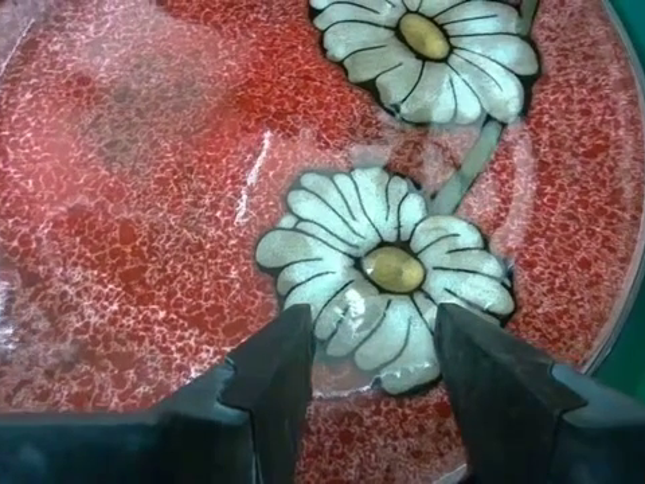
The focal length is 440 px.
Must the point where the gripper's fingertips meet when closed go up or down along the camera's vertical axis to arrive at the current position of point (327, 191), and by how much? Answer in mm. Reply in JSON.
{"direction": "up", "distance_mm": 34}

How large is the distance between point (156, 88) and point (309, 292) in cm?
7.7

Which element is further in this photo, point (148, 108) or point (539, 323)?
point (148, 108)

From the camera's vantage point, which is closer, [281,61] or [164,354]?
[164,354]

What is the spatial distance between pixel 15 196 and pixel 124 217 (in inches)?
1.21

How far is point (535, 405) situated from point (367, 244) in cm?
6.3

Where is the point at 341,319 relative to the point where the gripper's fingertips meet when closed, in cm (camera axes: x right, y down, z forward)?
(-0.9, -0.1, 0.1)

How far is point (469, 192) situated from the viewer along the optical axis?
0.121 m

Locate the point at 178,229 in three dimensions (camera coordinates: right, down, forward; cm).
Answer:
(-3.9, -0.3, 11.8)

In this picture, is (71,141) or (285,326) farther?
(71,141)

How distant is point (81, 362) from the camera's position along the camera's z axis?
108 millimetres

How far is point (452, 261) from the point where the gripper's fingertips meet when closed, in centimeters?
2.6

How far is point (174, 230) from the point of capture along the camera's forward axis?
0.118 metres

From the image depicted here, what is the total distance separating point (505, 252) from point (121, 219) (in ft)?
0.341

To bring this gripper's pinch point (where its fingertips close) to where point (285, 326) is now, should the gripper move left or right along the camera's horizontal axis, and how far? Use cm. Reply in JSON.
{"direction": "left", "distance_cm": 2.1}

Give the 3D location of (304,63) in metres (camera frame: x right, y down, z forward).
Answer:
(-0.005, -0.055, 0.135)

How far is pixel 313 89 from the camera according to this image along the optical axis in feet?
0.432

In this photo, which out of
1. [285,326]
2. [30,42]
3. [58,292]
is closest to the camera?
[285,326]

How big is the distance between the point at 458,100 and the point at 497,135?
0.016 metres

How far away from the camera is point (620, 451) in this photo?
0.046 m

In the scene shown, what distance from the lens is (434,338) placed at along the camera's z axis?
0.107 m

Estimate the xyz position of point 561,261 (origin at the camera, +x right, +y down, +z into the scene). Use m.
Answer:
(0.064, 0.005, 0.114)

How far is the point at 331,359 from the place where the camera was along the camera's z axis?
10.8 centimetres

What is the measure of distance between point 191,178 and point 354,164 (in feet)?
0.150

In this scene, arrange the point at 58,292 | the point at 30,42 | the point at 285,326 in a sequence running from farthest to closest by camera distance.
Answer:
the point at 30,42, the point at 58,292, the point at 285,326

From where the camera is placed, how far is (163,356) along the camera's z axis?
0.109 meters

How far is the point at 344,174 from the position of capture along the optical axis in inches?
4.83
